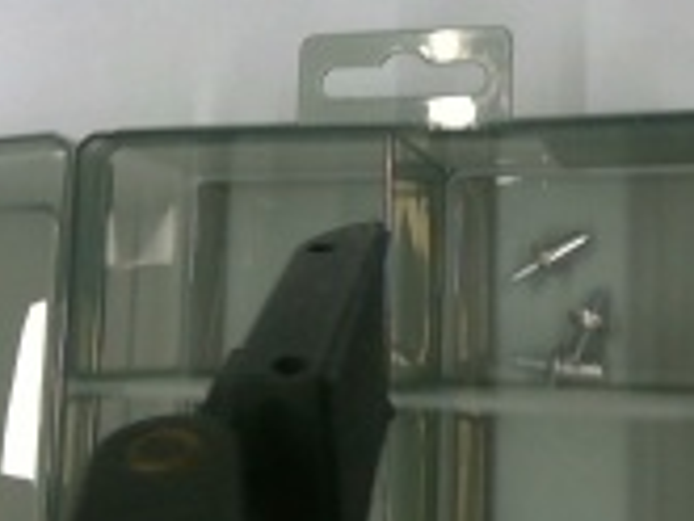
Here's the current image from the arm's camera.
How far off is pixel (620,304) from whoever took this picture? Roughly 18.4 centimeters
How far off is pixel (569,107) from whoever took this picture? Roughly 19.1 centimeters
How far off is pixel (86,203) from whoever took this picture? Roughly 19.3 centimeters
